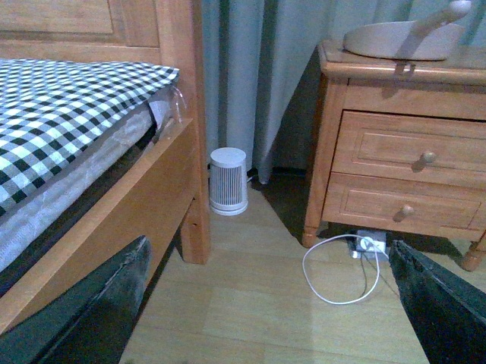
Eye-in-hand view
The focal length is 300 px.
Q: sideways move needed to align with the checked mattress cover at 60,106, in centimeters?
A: left by 19.2
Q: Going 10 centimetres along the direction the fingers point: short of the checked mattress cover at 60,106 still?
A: Yes
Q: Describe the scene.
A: This looks like a bedroom, with a wooden bed frame on the left and a wooden piece of furniture with drawers on the right. A white ribbed cylinder stands on the floor near the bed post, and a white cable lies looped on the floor by the drawers. Two dark gripper fingers show at the bottom edges.
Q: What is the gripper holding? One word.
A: Nothing
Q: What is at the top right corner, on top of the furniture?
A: It is a rounded, light grey object with a protruding handle-like part.
